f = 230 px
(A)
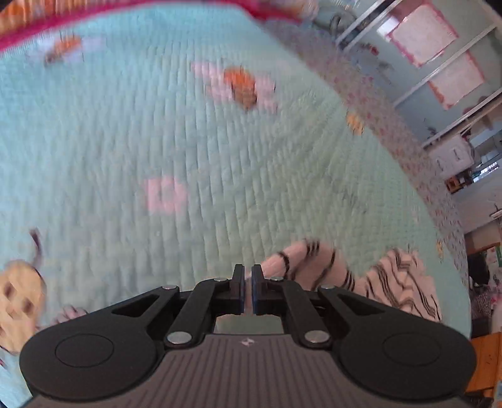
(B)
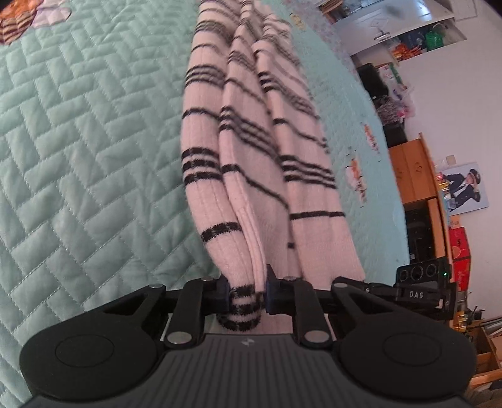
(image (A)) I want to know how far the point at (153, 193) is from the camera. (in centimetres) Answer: 24.1cm
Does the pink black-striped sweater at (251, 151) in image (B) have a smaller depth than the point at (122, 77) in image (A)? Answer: Yes
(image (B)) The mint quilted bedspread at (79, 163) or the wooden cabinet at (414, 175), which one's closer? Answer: The mint quilted bedspread
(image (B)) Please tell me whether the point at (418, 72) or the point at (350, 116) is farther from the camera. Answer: The point at (418, 72)
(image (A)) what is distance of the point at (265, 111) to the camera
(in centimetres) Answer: 40.8cm
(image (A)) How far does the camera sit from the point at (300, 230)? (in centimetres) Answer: 32.8cm
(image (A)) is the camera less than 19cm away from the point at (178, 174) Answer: No
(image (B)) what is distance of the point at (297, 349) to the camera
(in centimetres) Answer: 5.5cm
